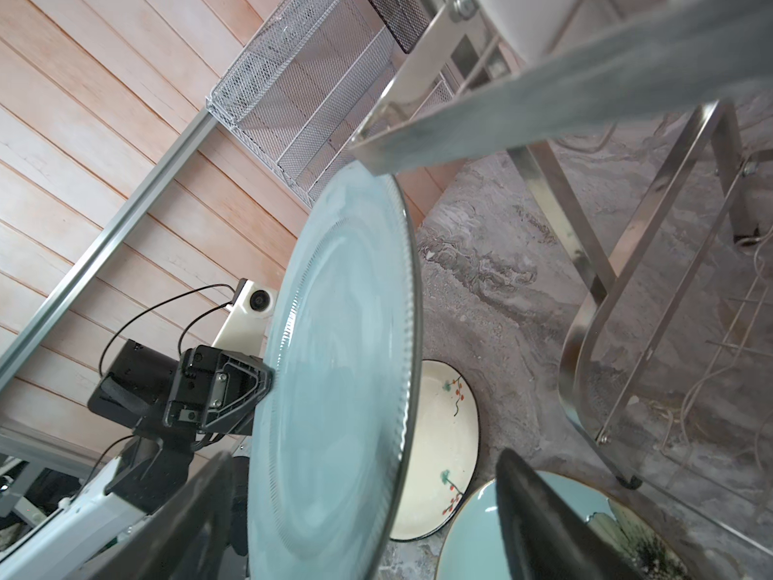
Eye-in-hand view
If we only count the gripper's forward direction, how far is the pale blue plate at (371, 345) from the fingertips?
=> Approx. 5.5 centimeters
